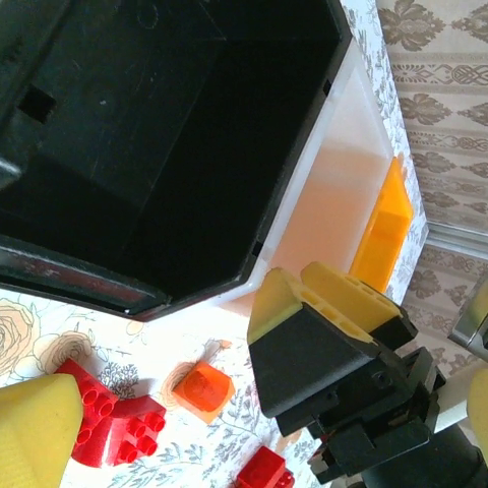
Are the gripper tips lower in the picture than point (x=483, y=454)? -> no
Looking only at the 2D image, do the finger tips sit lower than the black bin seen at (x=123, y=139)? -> yes
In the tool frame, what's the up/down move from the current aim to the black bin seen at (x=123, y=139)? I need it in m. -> up 0.03
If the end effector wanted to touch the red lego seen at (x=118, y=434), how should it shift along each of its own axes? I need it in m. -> left 0.09; down 0.13; forward 0.09
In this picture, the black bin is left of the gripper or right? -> left
